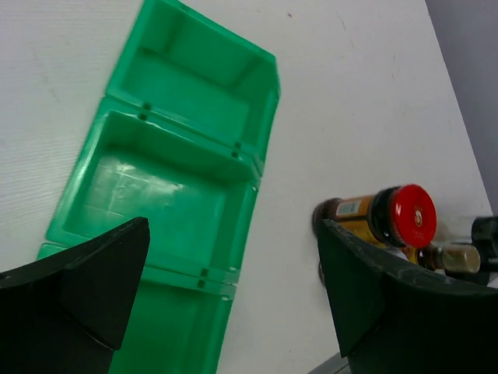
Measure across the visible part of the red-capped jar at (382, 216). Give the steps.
Actual span ≈ 14.5 cm
Endpoints: (313, 216), (436, 216)
Span in pixels = 436 - 313 = 123 px
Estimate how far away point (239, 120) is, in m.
0.389
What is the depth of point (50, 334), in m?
0.075
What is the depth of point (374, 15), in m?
0.555
